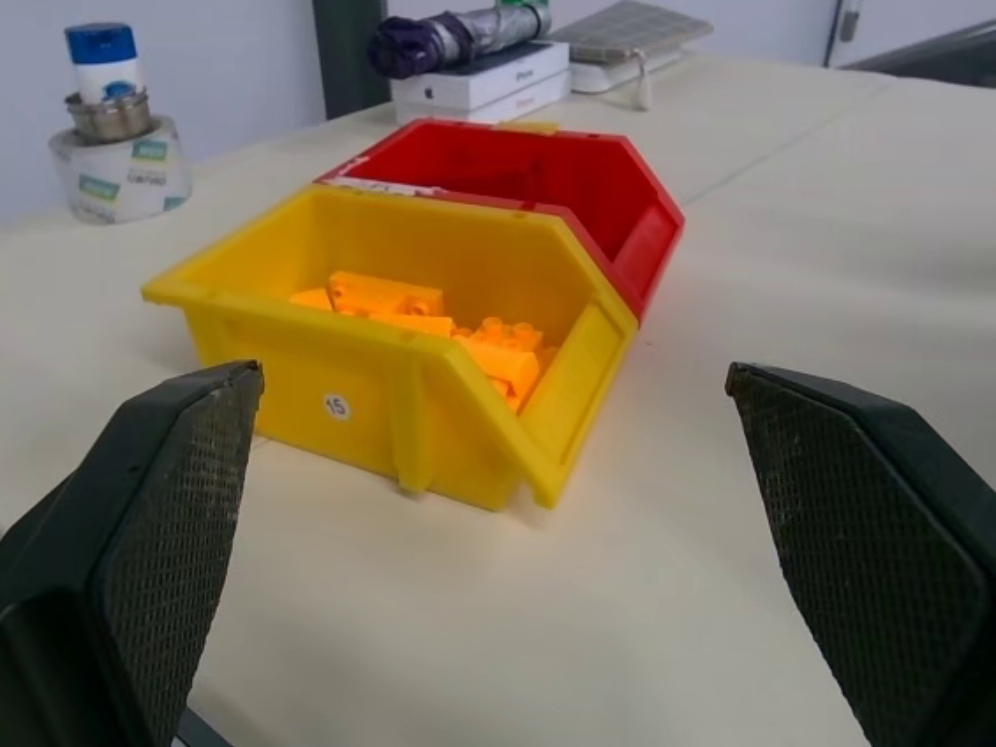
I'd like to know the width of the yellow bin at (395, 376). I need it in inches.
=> 7.1
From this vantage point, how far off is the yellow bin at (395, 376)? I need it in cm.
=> 24.0
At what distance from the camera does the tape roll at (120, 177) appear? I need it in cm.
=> 51.6
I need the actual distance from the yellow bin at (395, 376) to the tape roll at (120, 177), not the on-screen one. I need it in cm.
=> 37.6
